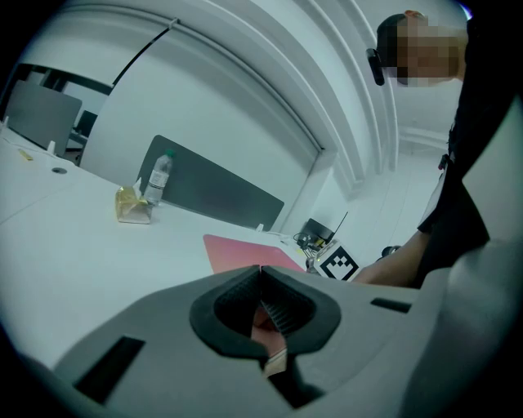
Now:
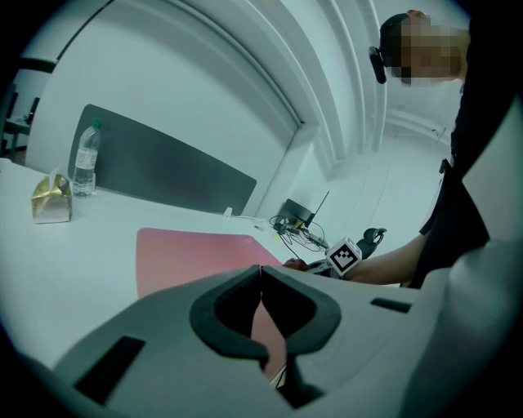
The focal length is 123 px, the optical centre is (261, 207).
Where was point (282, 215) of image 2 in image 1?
[304, 233]
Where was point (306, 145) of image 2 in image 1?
[326, 169]
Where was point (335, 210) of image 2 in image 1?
[355, 229]
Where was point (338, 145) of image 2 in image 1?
[357, 167]
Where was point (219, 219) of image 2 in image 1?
[252, 232]
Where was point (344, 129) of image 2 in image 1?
[361, 151]
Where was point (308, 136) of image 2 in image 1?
[328, 161]
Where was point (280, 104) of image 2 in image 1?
[303, 135]
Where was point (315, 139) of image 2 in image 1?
[334, 163]
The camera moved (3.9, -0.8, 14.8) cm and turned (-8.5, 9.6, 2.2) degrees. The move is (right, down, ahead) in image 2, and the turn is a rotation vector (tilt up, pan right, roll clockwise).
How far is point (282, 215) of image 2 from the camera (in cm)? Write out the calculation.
Same point in image 1: (304, 233)
Lens distortion: small
With the camera's turn undone = (304, 233) rotated by (8.5, -9.6, -2.2) degrees = (282, 212)
Shift in y = 212 - 215 = -3 px, too small to triangulate
Depth by eye ~ 111.8 cm
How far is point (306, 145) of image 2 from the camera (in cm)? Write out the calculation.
Same point in image 1: (326, 169)
Lens distortion: too large to triangulate
Depth by eye ~ 106.9 cm
